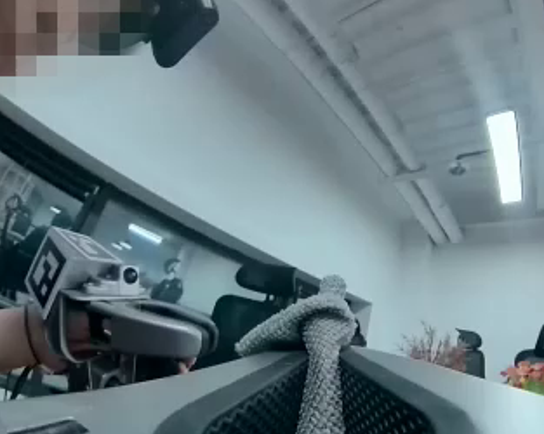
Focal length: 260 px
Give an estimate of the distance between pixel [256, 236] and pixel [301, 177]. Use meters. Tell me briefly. ~0.78 m
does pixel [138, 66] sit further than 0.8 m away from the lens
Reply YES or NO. YES
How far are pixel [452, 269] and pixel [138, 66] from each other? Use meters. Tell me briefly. 4.33 m or so.
